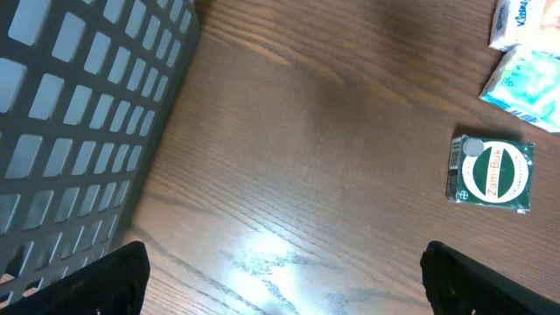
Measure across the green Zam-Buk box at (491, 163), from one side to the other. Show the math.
Physical size ≈ 6.1 cm
Edge pixels: (487, 205), (494, 139)
Apparent size = √((494 − 487)² + (205 − 139)²) = 66 px
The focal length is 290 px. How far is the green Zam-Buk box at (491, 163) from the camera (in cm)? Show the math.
Distance = focal length × physical size / apparent size = 290 × 6.1 / 66 = 26.8 cm
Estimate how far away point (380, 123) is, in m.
0.295
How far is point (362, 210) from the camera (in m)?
0.293
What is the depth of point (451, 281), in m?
0.080
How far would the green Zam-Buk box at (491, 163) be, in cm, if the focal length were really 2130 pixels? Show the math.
Distance = focal length × physical size / apparent size = 2130 × 6.1 / 66 = 196.9 cm
